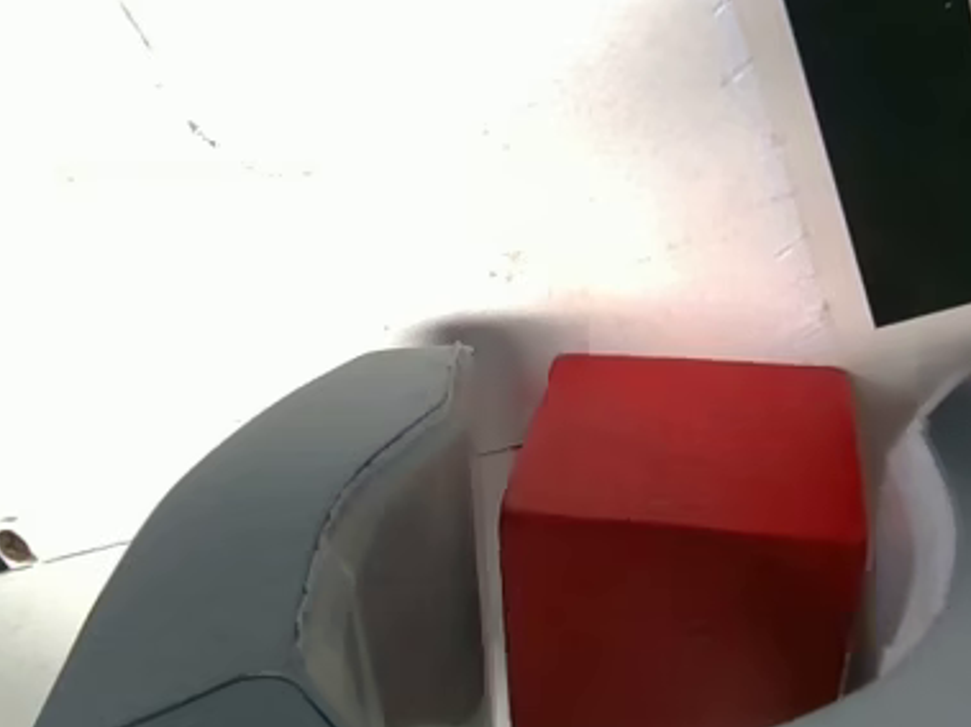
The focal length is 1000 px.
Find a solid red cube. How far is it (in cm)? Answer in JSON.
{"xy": [687, 551], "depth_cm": 11.1}
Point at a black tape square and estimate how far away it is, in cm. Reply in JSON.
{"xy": [931, 177], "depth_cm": 12.0}
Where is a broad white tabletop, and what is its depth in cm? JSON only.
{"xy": [234, 142], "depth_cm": 13.9}
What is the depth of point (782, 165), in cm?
12.3
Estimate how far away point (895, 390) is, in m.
0.135
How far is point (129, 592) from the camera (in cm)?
8.6
